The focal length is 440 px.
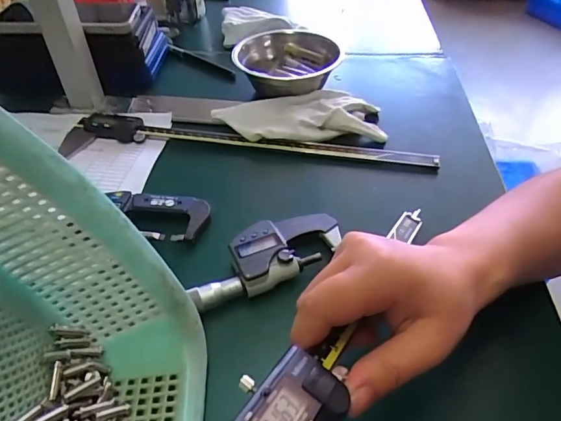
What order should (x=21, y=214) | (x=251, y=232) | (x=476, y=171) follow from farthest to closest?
1. (x=476, y=171)
2. (x=251, y=232)
3. (x=21, y=214)

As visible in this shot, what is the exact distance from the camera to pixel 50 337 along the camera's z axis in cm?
25.4

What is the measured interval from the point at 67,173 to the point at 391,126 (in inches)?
13.47

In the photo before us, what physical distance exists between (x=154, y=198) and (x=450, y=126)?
1.022 ft

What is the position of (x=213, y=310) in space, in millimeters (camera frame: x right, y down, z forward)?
(-48, 71, 308)

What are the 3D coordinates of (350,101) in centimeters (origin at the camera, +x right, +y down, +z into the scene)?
(7.7, -12.0, 47.9)

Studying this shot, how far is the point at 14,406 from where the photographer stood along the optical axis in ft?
0.73

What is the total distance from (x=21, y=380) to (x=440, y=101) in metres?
0.47

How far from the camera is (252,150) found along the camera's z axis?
45.0 cm

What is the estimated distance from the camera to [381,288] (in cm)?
20.9

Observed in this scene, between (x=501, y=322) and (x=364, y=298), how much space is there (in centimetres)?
14.2

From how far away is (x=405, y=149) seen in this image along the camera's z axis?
0.43m

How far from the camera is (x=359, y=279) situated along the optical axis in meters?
0.21

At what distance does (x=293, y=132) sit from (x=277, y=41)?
0.16m

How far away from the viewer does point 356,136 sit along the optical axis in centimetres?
44.7

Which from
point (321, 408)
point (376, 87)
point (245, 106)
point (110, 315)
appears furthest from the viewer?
point (376, 87)

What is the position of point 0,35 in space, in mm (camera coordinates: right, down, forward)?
(-296, -185, 460)

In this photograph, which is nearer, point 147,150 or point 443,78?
point 147,150

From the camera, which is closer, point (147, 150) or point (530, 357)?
point (530, 357)

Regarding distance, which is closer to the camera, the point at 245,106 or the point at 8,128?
the point at 8,128

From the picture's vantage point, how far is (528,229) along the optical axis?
0.919ft

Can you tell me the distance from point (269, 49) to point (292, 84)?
0.302 feet

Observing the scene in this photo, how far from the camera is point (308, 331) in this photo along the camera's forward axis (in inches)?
8.25
